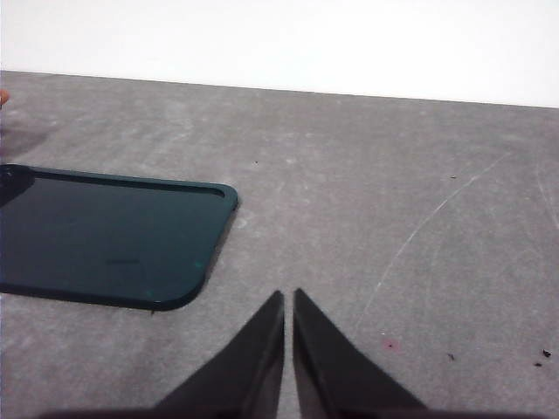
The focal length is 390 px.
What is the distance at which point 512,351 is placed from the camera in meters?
0.25

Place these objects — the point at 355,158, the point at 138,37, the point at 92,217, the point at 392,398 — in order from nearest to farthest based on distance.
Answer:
the point at 392,398
the point at 92,217
the point at 355,158
the point at 138,37

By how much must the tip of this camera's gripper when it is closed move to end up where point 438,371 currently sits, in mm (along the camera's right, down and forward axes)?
(89, 68, 113)

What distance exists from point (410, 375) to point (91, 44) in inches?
28.45

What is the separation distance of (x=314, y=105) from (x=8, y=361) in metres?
0.52

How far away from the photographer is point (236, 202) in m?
0.38

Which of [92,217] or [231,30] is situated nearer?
[92,217]

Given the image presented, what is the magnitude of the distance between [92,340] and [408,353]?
19.7 centimetres

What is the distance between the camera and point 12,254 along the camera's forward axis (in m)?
0.31

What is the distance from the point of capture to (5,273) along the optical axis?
288 millimetres

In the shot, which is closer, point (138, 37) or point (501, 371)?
point (501, 371)

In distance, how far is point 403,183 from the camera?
43.0 cm

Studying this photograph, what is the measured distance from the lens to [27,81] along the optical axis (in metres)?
0.69

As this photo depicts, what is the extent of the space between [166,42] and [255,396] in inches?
27.68

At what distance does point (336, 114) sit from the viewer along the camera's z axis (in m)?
0.60

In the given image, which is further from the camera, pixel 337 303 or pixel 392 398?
pixel 337 303

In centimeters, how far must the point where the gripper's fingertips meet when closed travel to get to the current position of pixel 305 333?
3.0

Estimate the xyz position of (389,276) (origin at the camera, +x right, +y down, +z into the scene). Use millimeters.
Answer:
(80, 53, 305)

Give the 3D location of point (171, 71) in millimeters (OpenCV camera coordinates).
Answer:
(-202, -242, 695)

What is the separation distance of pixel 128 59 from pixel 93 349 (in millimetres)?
591

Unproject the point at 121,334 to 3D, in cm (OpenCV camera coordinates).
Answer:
(-10.5, 8.0, 25.2)

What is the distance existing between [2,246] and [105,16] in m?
0.50

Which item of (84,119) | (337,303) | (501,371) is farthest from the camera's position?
(84,119)

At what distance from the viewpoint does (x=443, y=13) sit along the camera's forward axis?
602mm

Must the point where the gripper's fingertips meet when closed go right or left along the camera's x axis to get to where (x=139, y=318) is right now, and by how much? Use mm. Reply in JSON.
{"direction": "left", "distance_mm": 99}

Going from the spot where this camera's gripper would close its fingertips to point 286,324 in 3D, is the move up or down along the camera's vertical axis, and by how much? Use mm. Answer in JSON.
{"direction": "down", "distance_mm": 47}

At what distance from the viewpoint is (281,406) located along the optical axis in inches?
8.46
